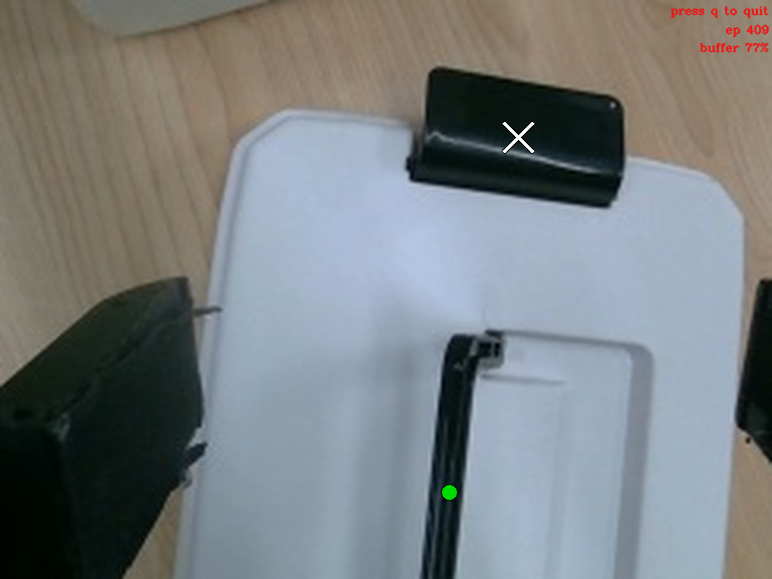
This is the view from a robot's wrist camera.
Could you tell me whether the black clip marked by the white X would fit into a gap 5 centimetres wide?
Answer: Yes.
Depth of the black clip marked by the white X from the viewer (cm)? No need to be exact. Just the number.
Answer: 21
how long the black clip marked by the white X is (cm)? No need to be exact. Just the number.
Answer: 6
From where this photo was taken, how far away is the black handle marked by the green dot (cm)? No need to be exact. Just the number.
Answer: 18
